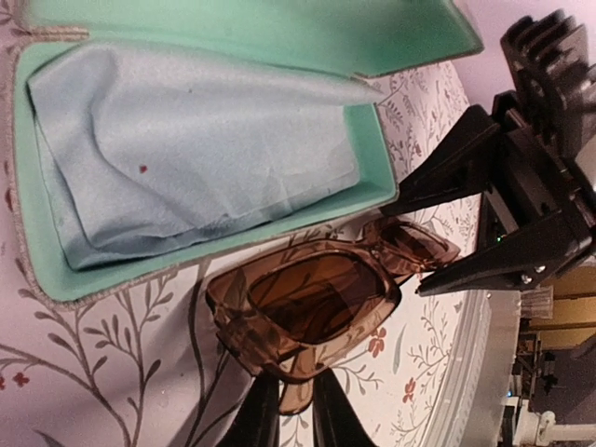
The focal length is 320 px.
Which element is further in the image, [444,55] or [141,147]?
[444,55]

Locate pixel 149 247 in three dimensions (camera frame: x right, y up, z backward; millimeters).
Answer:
(-36, -7, -72)

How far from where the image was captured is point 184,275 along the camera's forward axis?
0.091m

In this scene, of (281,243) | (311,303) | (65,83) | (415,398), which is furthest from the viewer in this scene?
(415,398)

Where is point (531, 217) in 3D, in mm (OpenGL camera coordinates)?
(131, 1, -143)

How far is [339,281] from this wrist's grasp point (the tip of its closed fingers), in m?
0.036

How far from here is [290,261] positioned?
0.113 meters

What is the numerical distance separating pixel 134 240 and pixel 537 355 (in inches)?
141.65

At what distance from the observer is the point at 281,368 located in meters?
0.076

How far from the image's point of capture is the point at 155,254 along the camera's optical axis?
0.071 meters

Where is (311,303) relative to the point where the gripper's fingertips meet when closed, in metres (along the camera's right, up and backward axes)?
(0.005, 0.025, -0.004)

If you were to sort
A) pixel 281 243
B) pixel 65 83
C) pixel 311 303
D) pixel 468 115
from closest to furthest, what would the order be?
pixel 65 83, pixel 311 303, pixel 281 243, pixel 468 115

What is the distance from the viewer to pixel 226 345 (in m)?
0.095

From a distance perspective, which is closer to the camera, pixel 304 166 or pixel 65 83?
pixel 65 83

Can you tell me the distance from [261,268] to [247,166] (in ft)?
0.116

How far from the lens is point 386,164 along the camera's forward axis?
0.160 metres

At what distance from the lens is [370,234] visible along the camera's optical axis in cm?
15.4

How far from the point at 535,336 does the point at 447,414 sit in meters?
3.428

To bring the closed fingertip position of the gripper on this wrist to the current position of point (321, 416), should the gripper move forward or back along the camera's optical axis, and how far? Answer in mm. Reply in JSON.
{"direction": "back", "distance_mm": 27}

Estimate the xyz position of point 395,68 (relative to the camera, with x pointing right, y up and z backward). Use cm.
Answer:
(5.1, 7.7, -14.4)

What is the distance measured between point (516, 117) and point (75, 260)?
204mm

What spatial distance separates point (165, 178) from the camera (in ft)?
0.256

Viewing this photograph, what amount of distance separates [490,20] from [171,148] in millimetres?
553

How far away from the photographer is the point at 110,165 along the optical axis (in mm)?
72

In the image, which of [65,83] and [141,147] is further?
[141,147]

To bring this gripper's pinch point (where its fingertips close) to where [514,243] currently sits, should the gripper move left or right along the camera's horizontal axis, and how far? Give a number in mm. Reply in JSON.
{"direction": "right", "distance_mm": 99}

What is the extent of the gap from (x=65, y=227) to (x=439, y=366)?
265 mm
